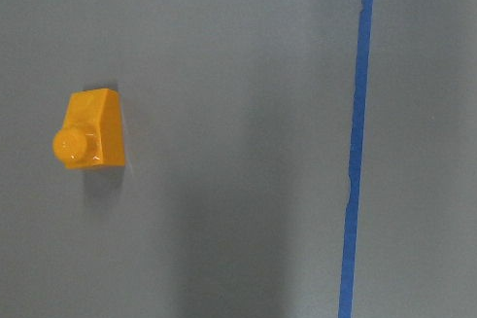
breadth of the orange block (m): 0.052
estimated depth of the orange block (m): 0.334
